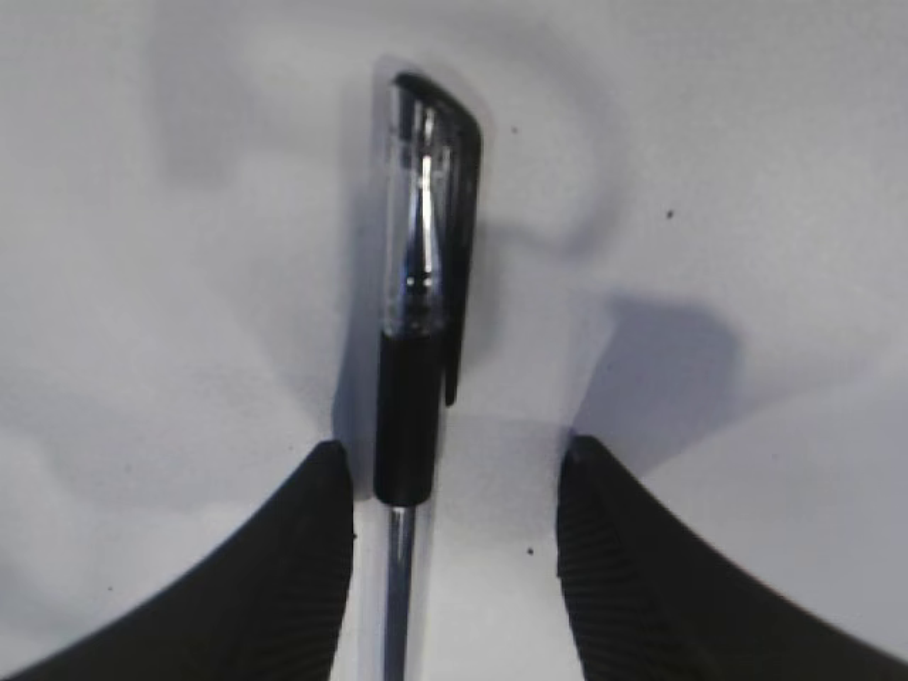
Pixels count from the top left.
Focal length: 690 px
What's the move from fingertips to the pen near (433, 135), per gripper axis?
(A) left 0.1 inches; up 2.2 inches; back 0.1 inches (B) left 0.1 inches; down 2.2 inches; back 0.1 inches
(A)
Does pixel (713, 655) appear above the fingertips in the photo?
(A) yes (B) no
(B)
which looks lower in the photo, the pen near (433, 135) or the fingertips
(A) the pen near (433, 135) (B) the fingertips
(B)
